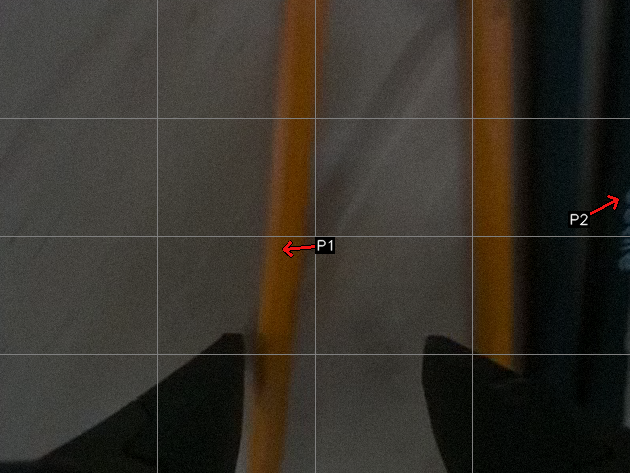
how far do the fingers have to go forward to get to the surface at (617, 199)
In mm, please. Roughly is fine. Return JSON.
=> {"value_mm": 9}
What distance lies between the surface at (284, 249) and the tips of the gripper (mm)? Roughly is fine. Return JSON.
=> {"value_mm": 26}
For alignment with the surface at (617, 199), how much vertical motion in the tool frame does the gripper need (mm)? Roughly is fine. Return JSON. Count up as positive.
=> {"up_mm": 32}
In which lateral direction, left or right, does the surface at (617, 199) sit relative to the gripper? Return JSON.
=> {"value": "right"}
